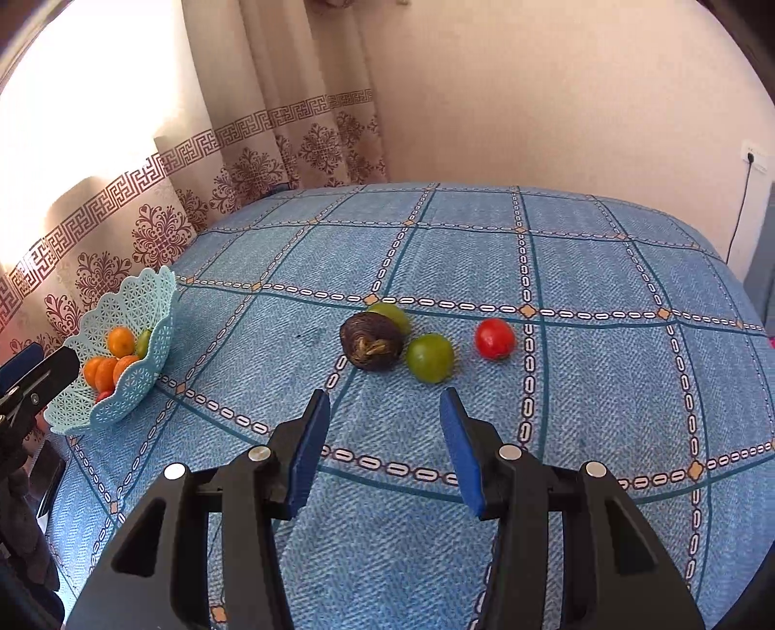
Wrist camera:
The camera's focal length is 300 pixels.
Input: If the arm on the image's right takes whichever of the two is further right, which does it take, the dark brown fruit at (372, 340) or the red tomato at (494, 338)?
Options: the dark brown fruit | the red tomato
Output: the red tomato
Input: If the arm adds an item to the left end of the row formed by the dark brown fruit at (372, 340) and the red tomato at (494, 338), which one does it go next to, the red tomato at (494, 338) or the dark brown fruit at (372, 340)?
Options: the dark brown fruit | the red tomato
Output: the dark brown fruit
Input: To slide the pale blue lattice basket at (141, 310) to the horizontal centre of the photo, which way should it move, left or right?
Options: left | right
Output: right
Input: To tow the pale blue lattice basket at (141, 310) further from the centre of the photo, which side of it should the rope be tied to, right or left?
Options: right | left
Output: left
